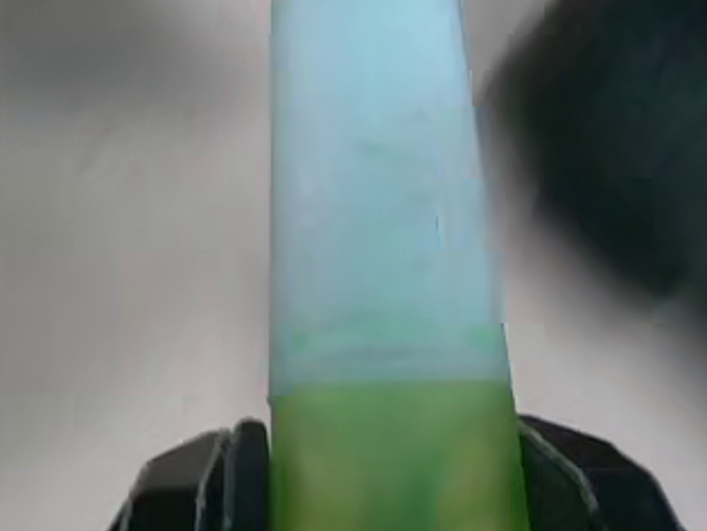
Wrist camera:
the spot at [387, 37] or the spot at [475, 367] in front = the spot at [475, 367]
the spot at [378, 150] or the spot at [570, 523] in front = the spot at [570, 523]
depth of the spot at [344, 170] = 100 mm
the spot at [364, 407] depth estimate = 85 mm
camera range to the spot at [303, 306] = 91 mm
